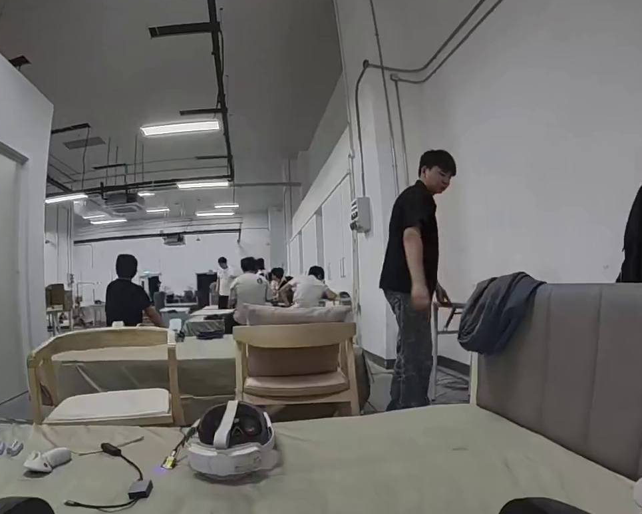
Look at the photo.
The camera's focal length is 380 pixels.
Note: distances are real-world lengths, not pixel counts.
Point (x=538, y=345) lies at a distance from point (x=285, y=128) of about 24.5 ft.
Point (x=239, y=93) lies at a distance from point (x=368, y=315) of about 15.8 ft.
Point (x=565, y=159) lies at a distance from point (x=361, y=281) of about 9.3 ft.
